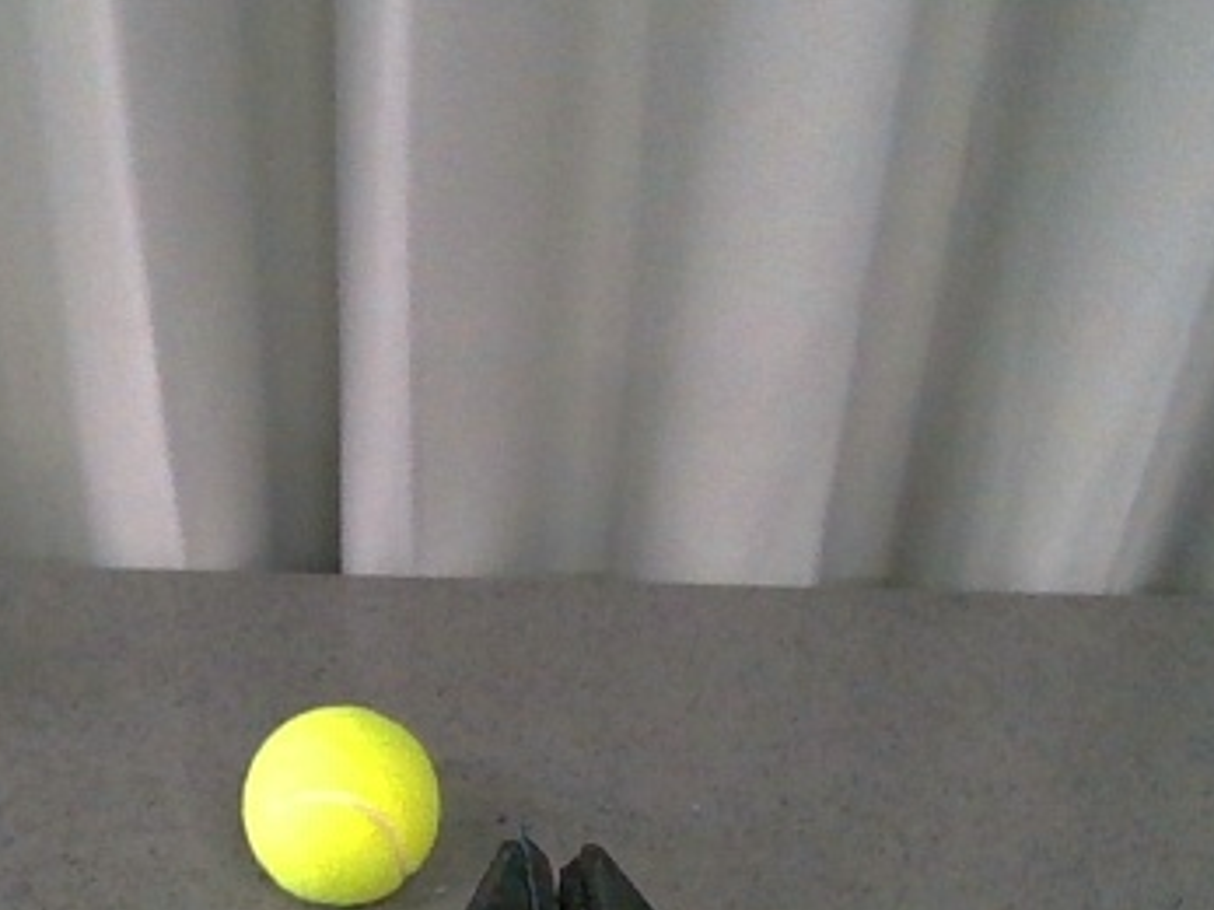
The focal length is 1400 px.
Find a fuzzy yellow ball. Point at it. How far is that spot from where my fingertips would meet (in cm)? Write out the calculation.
Where the fingertips would meet: pixel (516, 883), depth ≈ 10.0 cm
Fuzzy yellow ball: pixel (341, 789), depth ≈ 45.1 cm
Forward = object depth - fingertip depth = 45.1 - 10.0 = 35.1 cm
Right of the fingertips ≈ -2.9 cm
Down from the fingertips ≈ 4.8 cm
Straight-line distance = √(forward² + right² + down²) = √(35.1² + (-2.9)² + 4.8²) = 35.5 cm
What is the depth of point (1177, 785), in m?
0.555
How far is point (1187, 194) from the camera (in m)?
0.570
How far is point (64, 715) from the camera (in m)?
0.581
